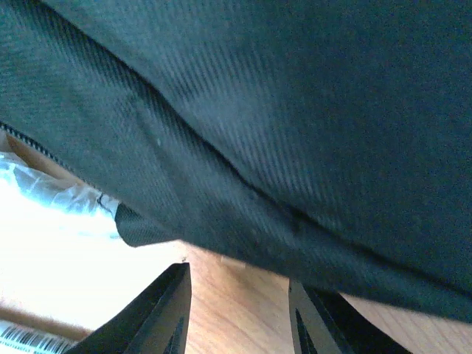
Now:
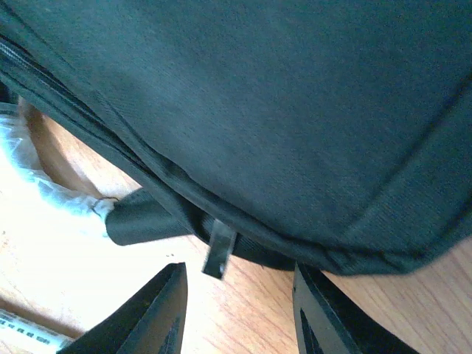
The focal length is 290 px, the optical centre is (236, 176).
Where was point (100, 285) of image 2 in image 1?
[53, 259]
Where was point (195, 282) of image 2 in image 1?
[173, 251]
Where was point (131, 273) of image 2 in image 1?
[93, 243]
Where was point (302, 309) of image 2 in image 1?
on the gripper
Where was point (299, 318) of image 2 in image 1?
on the gripper
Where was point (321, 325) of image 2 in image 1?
on the gripper
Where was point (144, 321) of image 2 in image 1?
on the gripper
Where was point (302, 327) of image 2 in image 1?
on the gripper
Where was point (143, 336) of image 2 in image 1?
on the gripper
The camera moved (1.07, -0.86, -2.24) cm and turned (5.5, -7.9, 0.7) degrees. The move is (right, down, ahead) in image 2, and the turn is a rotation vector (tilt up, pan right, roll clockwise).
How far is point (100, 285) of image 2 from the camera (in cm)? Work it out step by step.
In image 1: (53, 259)
Lens distortion: small
Corrected for the turn = (53, 259) rotated by (-5.5, 7.9, -0.7) degrees = (101, 285)
Disparity in x = 101 − 100 = 1 px, too small to triangulate
Depth ≈ 14.9 cm
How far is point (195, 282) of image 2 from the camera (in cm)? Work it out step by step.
In image 1: (173, 251)
Lens distortion: small
Corrected for the turn = (173, 251) rotated by (-5.5, 7.9, -0.7) degrees = (214, 280)
Disparity in x = 214 − 195 = 19 px
Pixels from centre = 214 − 236 = -22 px
Depth = (focal length × move right − pixels from centre × move ahead) ÷ disparity = (290 × 1.07 − (-22) × (-2.24)) ÷ 19 = (310.3 − 49.28) ÷ 19 = 261.02 ÷ 19 = 13.7 cm
